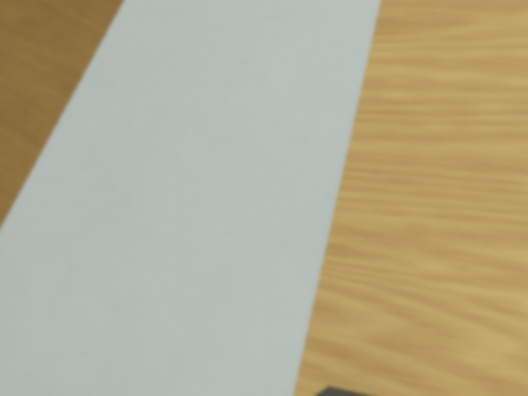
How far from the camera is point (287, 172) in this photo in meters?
0.430

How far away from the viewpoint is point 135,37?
0.508 meters

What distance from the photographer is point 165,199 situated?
1.522 ft

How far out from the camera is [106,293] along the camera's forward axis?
0.467 m

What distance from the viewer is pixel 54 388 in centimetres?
46.8

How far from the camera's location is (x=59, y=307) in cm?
48.1
